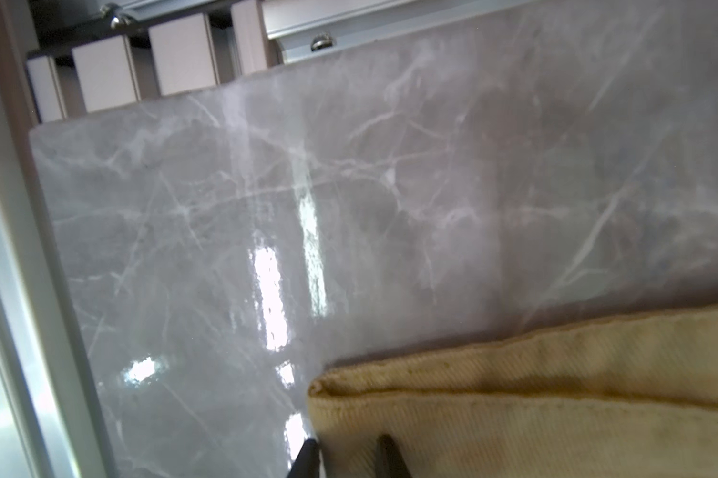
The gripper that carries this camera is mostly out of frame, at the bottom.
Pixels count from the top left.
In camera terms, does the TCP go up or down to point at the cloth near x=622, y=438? up
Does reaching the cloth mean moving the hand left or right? right
